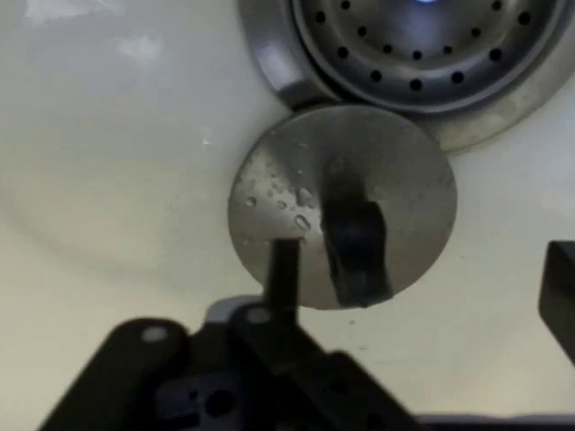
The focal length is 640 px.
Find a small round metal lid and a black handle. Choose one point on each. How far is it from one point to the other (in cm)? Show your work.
Small round metal lid: pixel (273, 194), depth ≈ 20.2 cm
Black handle: pixel (355, 254), depth ≈ 18.1 cm
Gap in the image plane ≈ 3.0 cm
Depth gap = 20.2 - 18.1 = 2.1 cm
Distance = sqrt(gap in the image plane^2 + depth gap^2) = sqrt(3.0^2 + 2.1^2) = 3.7 cm
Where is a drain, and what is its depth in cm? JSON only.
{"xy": [425, 32], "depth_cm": 19.3}
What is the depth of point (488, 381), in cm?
27.2
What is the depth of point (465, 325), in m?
0.25
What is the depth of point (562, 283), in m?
0.16
